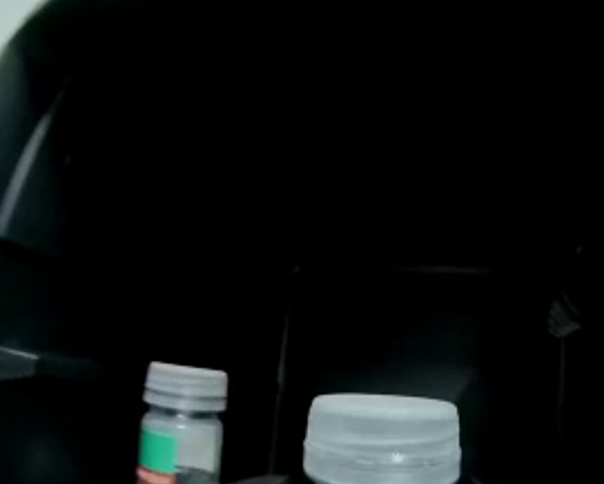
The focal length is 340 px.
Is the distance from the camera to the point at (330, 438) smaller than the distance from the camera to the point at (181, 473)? Yep
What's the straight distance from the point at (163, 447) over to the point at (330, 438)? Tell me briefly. Estimated: 4.1 inches.
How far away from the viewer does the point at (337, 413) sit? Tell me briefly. Around 3.1 inches.
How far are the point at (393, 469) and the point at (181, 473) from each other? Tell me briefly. Around 4.6 inches, point to point.
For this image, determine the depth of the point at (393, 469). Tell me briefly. About 2.7 inches.
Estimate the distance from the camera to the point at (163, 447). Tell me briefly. 5.4 inches or so.
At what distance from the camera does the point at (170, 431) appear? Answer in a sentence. Its depth is about 5.5 inches.
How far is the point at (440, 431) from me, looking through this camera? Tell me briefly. 2.8 inches from the camera.
